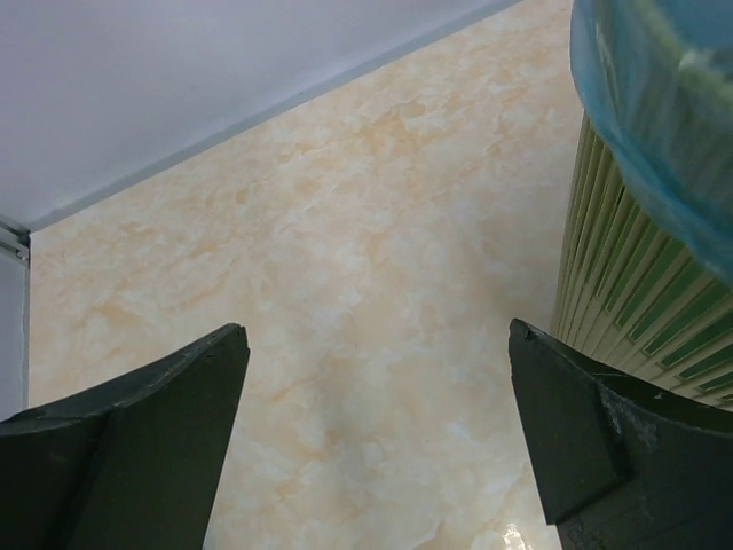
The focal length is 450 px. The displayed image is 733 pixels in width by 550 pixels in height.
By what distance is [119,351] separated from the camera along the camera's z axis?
0.430 meters

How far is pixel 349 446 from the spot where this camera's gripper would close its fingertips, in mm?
225

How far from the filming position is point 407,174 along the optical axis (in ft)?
1.443

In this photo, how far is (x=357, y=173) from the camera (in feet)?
1.489

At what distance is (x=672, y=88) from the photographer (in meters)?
0.069

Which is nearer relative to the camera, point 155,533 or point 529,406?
point 155,533

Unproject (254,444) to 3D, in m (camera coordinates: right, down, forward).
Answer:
(-0.095, 0.136, 0.361)

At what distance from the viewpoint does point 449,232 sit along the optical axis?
0.402 metres

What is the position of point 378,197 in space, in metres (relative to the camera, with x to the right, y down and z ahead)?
(0.006, -0.076, 0.435)

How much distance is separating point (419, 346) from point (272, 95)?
358mm

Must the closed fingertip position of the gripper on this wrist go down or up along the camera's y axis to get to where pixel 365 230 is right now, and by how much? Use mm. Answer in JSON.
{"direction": "up", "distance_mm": 61}

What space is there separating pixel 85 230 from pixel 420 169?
39.0 centimetres

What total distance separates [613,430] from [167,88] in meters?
0.539

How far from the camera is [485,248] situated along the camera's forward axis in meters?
0.387

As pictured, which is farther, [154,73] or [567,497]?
[154,73]

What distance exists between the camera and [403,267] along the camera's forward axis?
0.398 meters

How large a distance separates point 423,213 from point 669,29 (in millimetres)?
349

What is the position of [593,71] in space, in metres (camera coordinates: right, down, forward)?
(0.043, -0.039, 0.086)

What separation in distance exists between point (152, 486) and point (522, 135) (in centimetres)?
42.6

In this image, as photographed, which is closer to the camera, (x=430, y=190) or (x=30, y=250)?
(x=430, y=190)

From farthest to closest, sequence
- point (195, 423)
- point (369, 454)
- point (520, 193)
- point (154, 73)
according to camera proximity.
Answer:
point (154, 73)
point (520, 193)
point (369, 454)
point (195, 423)

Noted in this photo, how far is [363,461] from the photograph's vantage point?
33.6cm

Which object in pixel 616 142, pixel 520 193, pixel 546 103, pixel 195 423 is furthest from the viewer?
pixel 546 103

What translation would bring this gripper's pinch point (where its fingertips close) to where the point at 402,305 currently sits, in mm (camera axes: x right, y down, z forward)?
(25, 6, 233)

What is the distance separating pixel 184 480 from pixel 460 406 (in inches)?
10.38

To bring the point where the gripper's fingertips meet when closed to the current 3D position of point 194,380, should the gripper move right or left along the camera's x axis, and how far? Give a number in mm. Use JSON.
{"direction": "left", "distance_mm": 44}

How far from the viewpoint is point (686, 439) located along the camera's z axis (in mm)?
62
